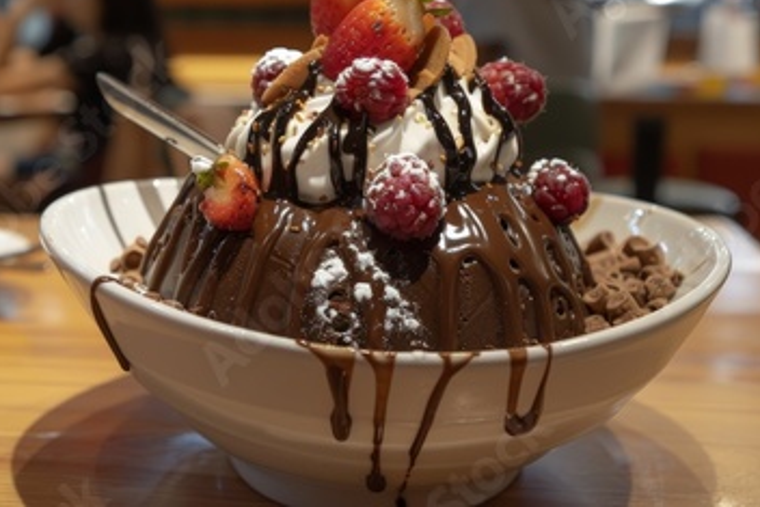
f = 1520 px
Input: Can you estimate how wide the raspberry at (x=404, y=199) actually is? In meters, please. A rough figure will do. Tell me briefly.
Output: 0.02 m wide.
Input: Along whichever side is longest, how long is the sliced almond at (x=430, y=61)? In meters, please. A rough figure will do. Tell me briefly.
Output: 0.02 m, roughly.
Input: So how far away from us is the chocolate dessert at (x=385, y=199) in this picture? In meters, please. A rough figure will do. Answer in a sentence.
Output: The camera is 0.40 m from the chocolate dessert at (x=385, y=199).
